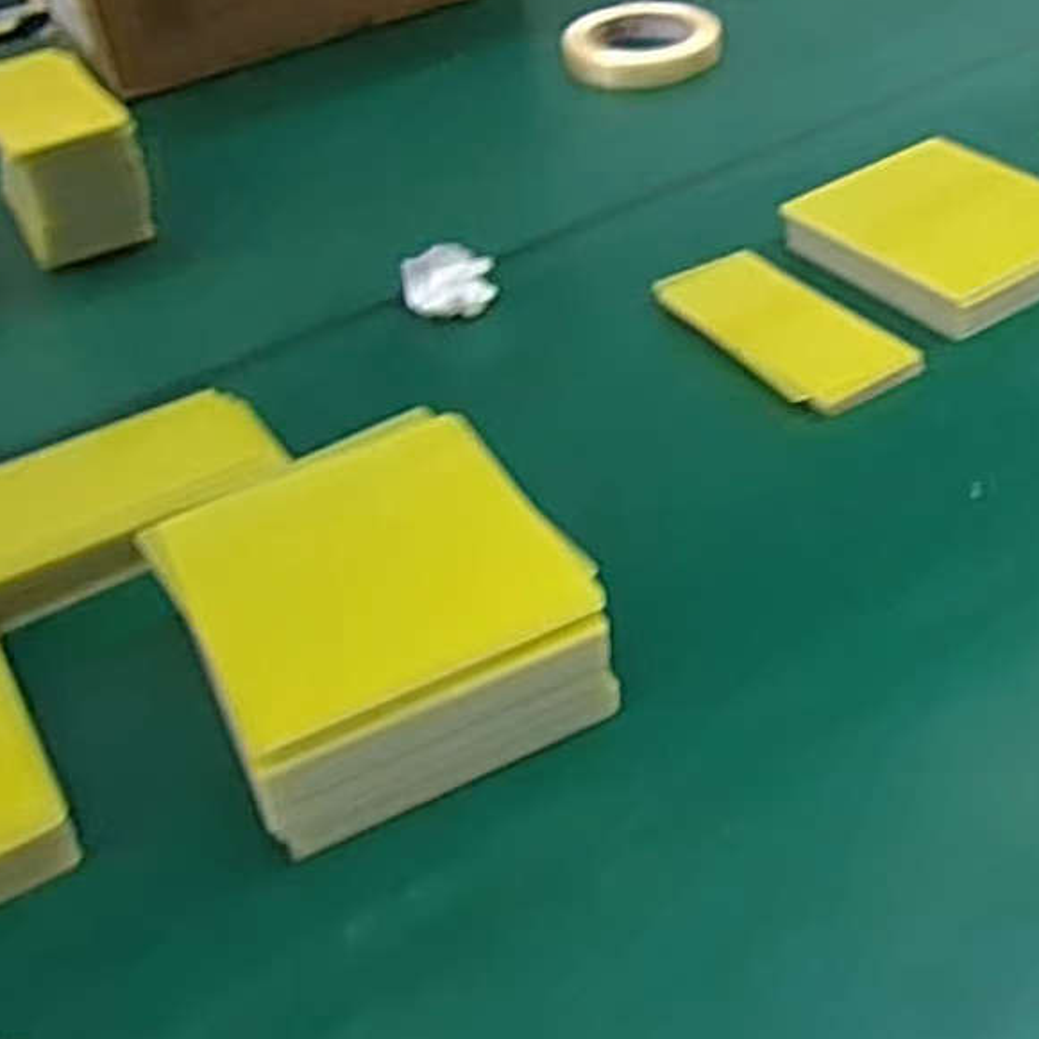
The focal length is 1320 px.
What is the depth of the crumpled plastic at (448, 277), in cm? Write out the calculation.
Edge pixels: (401, 287), (498, 287)
True size ≈ 5.8 cm
Apparent size = 498 − 401 = 97 px
Depth = focal length × true size ÷ apparent size = 1320 × 5.8 ÷ 97 = 78.9 cm
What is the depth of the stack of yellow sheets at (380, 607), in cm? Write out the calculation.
Edge pixels: (229, 731), (595, 566)
True size ≈ 16.5 cm
Apparent size = √((595 − 229)² + (731 − 566)²) = 401 px
Depth = focal length × true size ÷ apparent size = 1320 × 16.5 ÷ 401 = 54.3 cm
